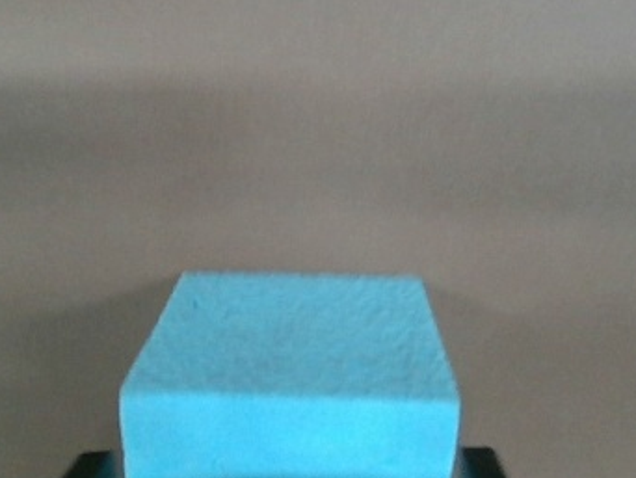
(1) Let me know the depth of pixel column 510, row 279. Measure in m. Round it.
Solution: I'd say 0.18 metres.
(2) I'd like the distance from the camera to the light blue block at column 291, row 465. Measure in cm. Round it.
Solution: I'd estimate 13 centimetres.
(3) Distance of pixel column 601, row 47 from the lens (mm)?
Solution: Depth: 156 millimetres.
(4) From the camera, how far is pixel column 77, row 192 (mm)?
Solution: Depth: 168 millimetres.
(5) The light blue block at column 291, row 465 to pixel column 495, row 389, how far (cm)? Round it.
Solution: It comes to 8 centimetres.
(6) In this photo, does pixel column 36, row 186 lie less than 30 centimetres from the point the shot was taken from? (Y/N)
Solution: Y
